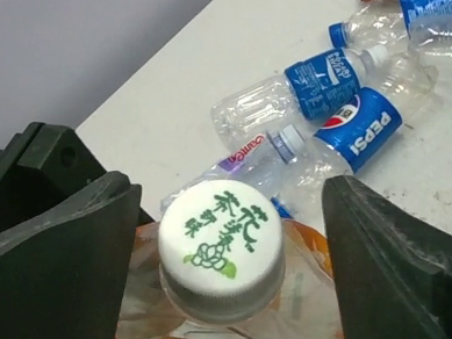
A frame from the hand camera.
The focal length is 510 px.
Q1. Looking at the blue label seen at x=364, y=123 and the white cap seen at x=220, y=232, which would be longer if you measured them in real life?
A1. the blue label

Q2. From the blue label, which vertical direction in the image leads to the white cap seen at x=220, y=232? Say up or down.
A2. down

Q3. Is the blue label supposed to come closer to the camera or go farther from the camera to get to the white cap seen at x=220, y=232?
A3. closer

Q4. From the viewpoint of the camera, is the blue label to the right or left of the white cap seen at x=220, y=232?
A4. right

